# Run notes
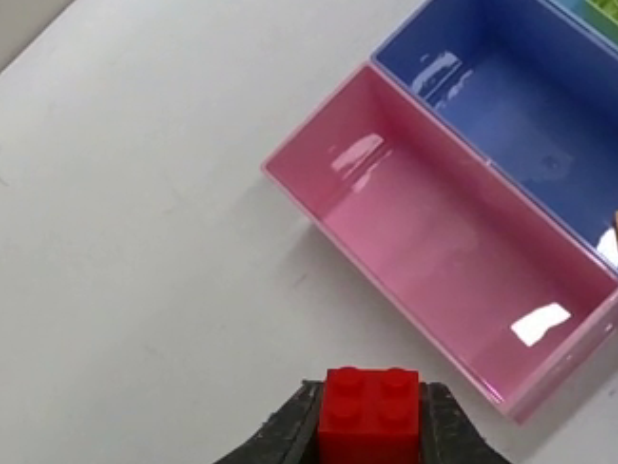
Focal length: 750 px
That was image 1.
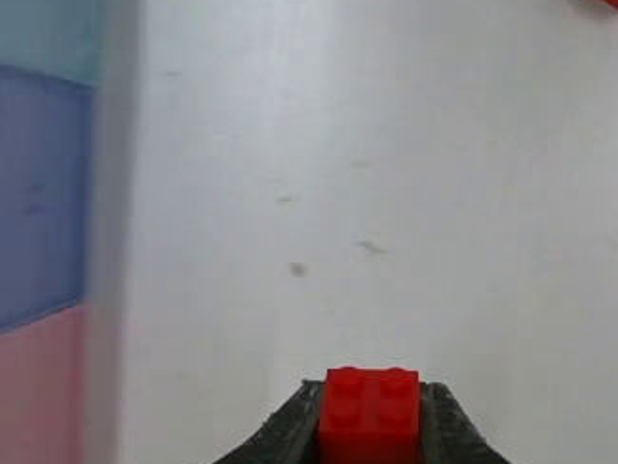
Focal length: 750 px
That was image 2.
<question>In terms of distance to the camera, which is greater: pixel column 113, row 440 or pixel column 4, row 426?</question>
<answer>pixel column 113, row 440</answer>
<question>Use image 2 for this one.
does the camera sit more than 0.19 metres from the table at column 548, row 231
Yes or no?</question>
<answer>yes</answer>
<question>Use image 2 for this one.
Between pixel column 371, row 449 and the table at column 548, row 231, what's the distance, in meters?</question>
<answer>~0.163 metres</answer>
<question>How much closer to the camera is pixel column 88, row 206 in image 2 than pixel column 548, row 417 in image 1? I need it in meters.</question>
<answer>0.074 metres</answer>
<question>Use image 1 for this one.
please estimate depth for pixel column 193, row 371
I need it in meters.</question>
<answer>~0.425 metres</answer>
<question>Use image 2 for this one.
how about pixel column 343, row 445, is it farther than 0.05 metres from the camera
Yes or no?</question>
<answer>yes</answer>
